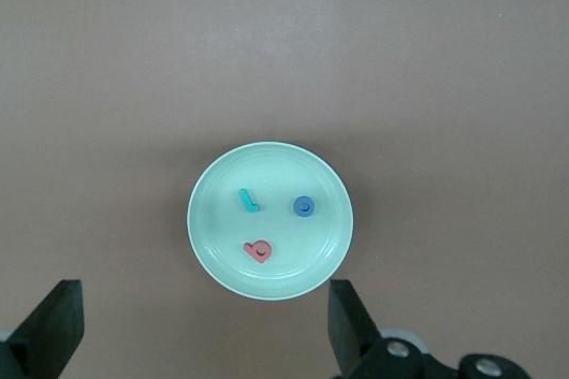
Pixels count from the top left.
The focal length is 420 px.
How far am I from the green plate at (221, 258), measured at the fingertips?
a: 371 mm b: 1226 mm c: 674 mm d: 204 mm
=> a: 371 mm
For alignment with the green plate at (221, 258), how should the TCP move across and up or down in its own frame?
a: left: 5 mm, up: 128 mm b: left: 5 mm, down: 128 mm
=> b: left: 5 mm, down: 128 mm
